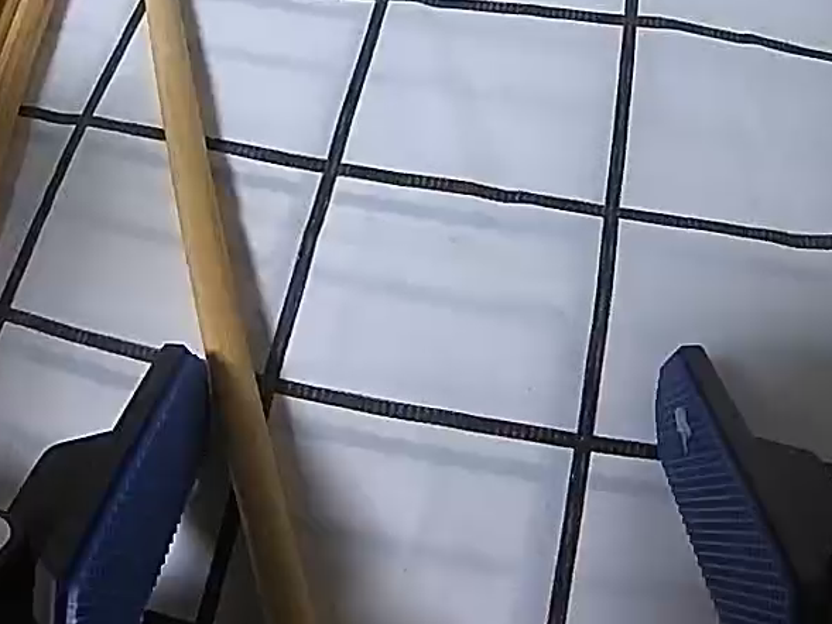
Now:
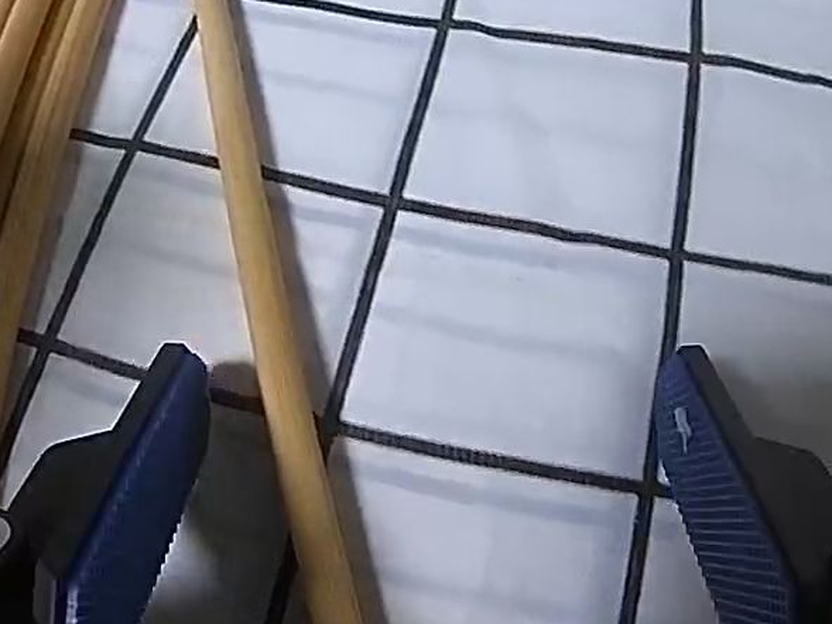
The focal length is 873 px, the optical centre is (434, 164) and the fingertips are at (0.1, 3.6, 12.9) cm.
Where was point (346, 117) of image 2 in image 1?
[289, 87]
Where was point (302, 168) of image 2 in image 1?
[246, 137]
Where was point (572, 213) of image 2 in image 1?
[509, 174]
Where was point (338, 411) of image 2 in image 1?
[277, 370]
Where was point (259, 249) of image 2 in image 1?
[203, 216]
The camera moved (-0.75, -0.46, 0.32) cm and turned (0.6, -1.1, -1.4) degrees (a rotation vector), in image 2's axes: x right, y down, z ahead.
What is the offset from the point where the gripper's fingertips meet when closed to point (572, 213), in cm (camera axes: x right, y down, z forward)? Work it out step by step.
In image 1: (509, 174)
Lens distortion: small
Corrected for the turn = (509, 174) rotated by (-0.6, 1.1, 1.4) degrees = (526, 185)
Disparity in x = 526 − 572 = -46 px
Pixels from centre = 526 − 434 = 92 px
Depth = (focal length × move right − pixels from centre × move ahead) / disparity = (873 × (-0.75) − 92 × 0.32) / (-46) = (-654.75 − 29.44) / (-46) = -684.19 / (-46) = 14.9 cm
Right of the camera = (x − centre x) × depth / focal length = (572 − 434) × 14.9 / 873 = 2.4 cm
Down from the camera = (y − centre y) × depth / focal length = (213 − 164) × 14.9 / 873 = 0.8 cm
Offset = (right, down, depth) − fingertips = (2.4, 0.8, 14.9) − (0.1, 3.6, 12.9) = (2.3, -2.8, 2.0) cm
If I closed now, would that point be between the fingertips? no
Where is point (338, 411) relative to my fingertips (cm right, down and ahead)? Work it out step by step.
In image 1: (277, 370)
Lens distortion: small
Corrected for the turn = (277, 370) rotated by (-0.6, 1.1, 1.4) degrees = (289, 375)
Disparity in x = 289 − 338 = -49 px
Pixels from centre = 289 − 434 = -145 px
Depth = (focal length × move right − pixels from centre × move ahead) / disparity = (873 × (-0.75) − (-145) × 0.32) / (-49) = (-654.75 − (-46.4)) / (-49) = -608.35 / (-49) = 12.4 cm
Right of the camera = (x − centre x) × depth / focal length = (338 − 434) × 12.4 / 873 = -1.4 cm
Down from the camera = (y − centre y) × depth / focal length = (411 − 164) × 12.4 / 873 = 3.5 cm
Offset = (right, down, depth) − fingertips = (-1.4, 3.5, 12.4) − (0.1, 3.6, 12.9) = (-1.5, -0.1, -0.5) cm
If I closed now, would that point be between the fingertips? yes
